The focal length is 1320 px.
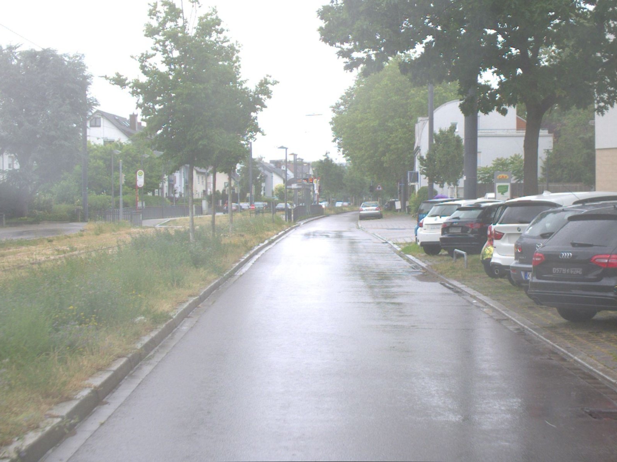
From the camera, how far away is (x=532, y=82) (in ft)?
91.5

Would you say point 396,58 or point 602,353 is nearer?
point 602,353

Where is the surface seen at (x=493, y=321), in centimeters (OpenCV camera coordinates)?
(239, 117, 1710)

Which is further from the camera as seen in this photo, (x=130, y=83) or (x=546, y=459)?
(x=130, y=83)

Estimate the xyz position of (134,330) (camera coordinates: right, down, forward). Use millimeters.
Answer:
(-1747, 990, 13272)

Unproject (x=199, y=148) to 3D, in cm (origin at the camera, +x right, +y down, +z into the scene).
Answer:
(-241, -182, 2942)

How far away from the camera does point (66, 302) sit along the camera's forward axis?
39.8 ft

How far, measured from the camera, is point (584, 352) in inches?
525

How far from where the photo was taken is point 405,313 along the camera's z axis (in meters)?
18.0

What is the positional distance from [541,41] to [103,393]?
2150 centimetres

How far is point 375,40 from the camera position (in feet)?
87.4

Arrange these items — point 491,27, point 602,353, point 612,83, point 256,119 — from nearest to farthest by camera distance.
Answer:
point 602,353, point 491,27, point 612,83, point 256,119

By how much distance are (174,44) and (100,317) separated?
17147 mm

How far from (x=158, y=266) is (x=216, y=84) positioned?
8065mm

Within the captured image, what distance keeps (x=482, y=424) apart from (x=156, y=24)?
2124 centimetres

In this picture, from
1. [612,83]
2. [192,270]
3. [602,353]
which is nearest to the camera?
[602,353]

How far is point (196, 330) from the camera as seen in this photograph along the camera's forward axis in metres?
15.2

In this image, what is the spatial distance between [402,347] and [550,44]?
16450mm

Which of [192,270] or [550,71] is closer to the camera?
[192,270]

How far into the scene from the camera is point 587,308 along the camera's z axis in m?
15.2

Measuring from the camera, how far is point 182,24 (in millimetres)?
29799

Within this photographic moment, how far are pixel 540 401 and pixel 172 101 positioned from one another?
64.4ft

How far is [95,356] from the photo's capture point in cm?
1111
